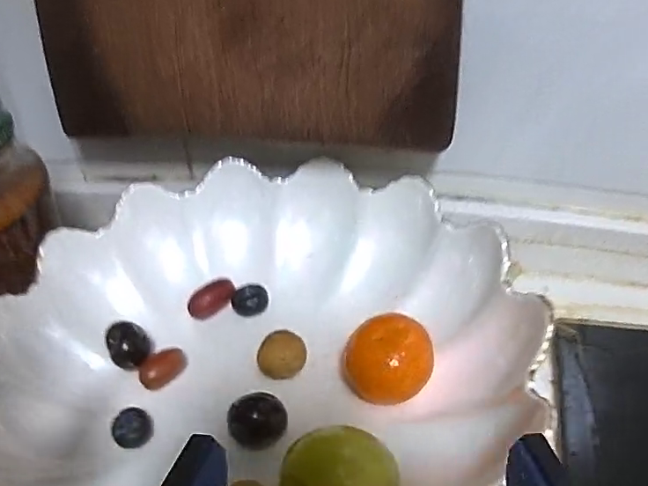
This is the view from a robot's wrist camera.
(1) When a scanner sweeps this picture from top to bottom, does it reach the green fruit near column 339, row 485 later than the tan berry?
A. no B. yes
Solution: B
(2) In this photo, which way should my eyes move to go from the dark grape near column 128, row 344 to the tan berry, right or left?
A. left B. right
Solution: B
(3) Which piece, left or right, would the green fruit near column 339, row 485 land in if the picture were sliced top to bottom at a point between the dark grape near column 128, row 344 and the green fruit near column 339, row 485?
A. left B. right
Solution: B
